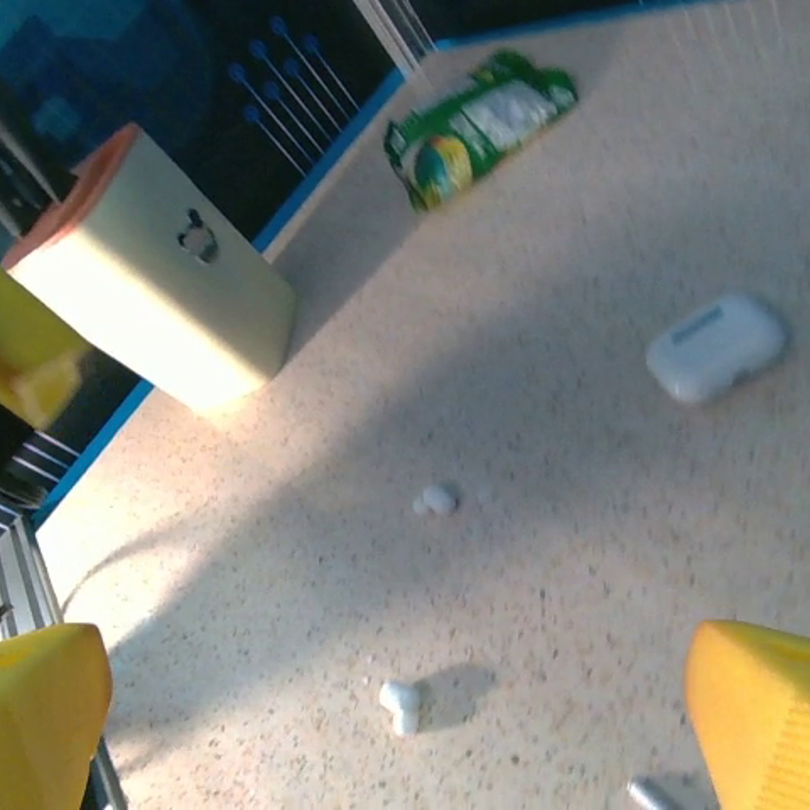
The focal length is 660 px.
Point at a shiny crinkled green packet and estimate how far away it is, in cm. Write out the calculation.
Pixel: (481, 115)
Edges: (396, 174), (562, 69)
Span in the image = √((562 - 396)² + (174 - 69)²) = 196 px
Real span ≈ 16.4 cm
Distance = focal length × real span / span in the image = 660 × 16.4 / 196 = 55.2 cm
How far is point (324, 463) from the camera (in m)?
0.47
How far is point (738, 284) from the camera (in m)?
0.35
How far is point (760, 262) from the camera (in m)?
0.35
